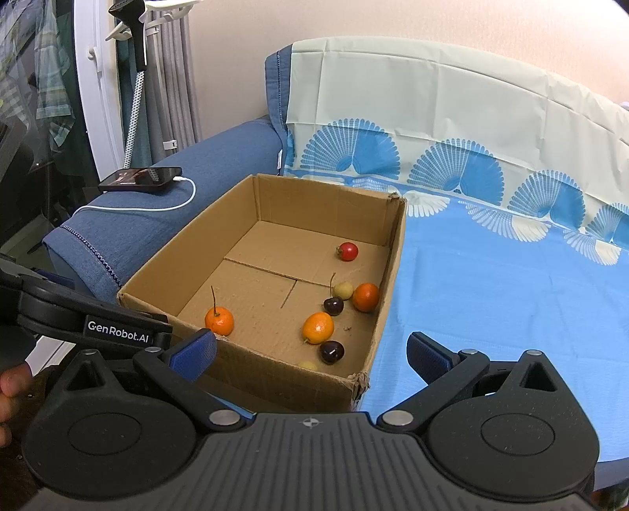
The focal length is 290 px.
Operator: Find the depth of the spot at (309, 260).
A) 73 in
B) 30 in
C) 19 in
D) 47 in
Robot: C
Operator: Which is at a greater distance from the camera, the spot at (187, 81) or the spot at (482, 232)?
A) the spot at (187, 81)
B) the spot at (482, 232)
Robot: A
Operator: distance from camera to the spot at (244, 359)?
A) 4 in
B) 21 in
C) 10 in
Robot: C
Operator: Depth-wise, the spot at (341, 488) or the spot at (399, 289): which comes first?
A) the spot at (399, 289)
B) the spot at (341, 488)
Robot: B
